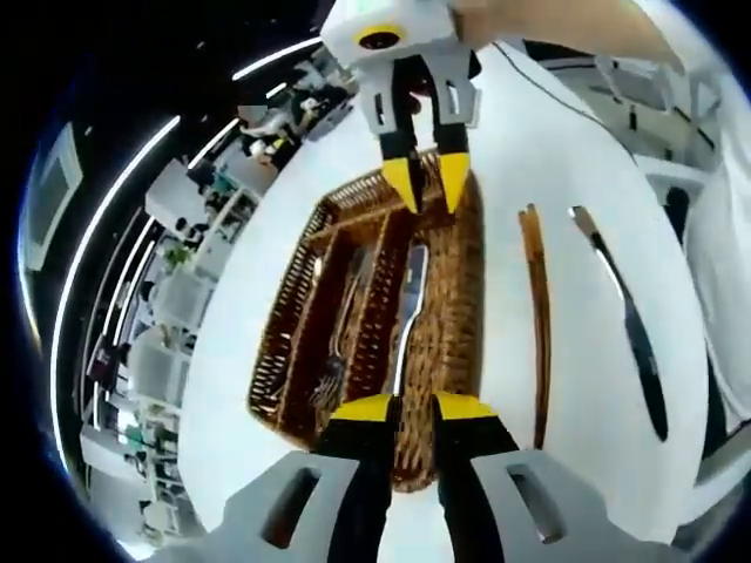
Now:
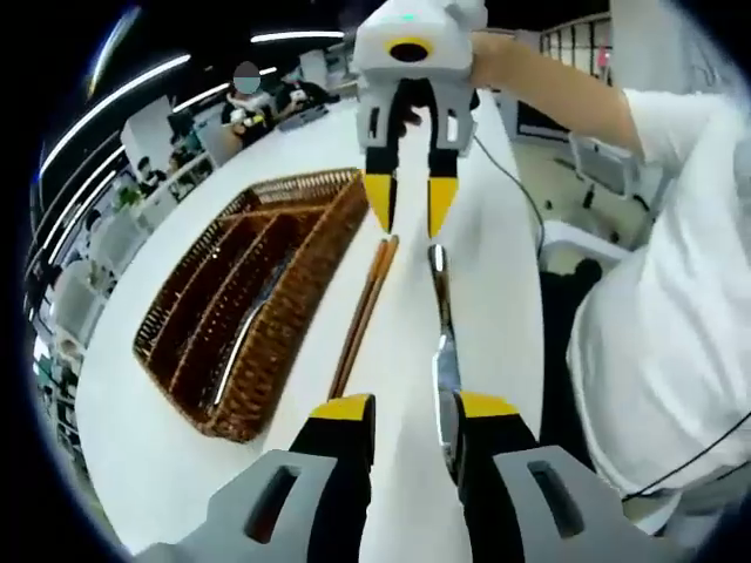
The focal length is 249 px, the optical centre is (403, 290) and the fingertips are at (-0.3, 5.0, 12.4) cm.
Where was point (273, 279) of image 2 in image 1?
[417, 286]
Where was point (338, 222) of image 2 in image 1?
[468, 203]
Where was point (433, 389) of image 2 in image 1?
[631, 359]
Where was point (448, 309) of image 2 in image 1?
[616, 270]
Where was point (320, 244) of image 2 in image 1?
[466, 233]
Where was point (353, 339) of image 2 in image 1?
[543, 332]
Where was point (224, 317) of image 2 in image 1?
[371, 347]
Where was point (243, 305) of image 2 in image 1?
[387, 326]
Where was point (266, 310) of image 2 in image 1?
[451, 325]
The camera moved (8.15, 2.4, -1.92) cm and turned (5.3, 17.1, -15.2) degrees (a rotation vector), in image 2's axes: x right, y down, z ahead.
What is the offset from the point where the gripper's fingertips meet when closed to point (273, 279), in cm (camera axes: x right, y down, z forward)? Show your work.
Match in image 1: (417, 286)
Lens distortion: too large to triangulate
Estimated depth ≈ 25.6 cm
Right of the camera ≈ -14.7 cm
Down from the camera ≈ -1.2 cm
From the fingertips = (right, down, depth) - fingertips = (-14.7, -1.2, 25.6) - (-0.3, 5.0, 12.4) = (-14.4, -6.2, 13.2) cm
Between the fingers? no
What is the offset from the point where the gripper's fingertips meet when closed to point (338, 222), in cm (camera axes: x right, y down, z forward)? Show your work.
Match in image 1: (468, 203)
Lens distortion: too large to triangulate
Estimated depth ≈ 26.0 cm
Right of the camera ≈ -7.1 cm
Down from the camera ≈ -7.5 cm
From the fingertips = (right, down, depth) - fingertips = (-7.1, -7.5, 26.0) - (-0.3, 5.0, 12.4) = (-6.8, -12.5, 13.6) cm
Between the fingers? no
